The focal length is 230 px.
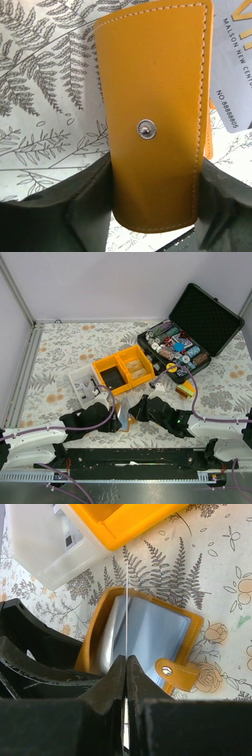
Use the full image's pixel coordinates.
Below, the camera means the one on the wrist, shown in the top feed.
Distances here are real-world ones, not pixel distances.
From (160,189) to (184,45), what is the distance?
0.213 feet

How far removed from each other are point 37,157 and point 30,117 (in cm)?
2.4

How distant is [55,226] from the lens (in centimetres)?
6.4

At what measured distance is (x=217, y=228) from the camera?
3.26 inches

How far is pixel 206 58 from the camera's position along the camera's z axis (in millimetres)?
87

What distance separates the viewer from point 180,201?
0.348 feet

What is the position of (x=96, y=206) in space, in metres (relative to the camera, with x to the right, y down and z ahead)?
(-0.013, 0.036, 0.103)

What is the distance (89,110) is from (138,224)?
7.6cm

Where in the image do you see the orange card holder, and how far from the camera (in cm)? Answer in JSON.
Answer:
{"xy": [154, 104], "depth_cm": 9.5}

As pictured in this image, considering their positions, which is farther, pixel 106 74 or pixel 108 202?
pixel 108 202

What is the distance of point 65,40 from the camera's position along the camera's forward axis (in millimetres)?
138

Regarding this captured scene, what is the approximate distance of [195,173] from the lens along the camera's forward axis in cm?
10.3

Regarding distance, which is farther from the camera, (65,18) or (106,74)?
(65,18)

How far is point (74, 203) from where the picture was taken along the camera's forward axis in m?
0.08

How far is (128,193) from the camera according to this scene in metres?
0.11

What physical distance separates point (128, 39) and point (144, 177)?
61 mm

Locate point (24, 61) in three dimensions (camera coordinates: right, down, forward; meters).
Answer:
(-0.056, -0.036, 0.135)

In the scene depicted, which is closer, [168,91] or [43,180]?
[168,91]
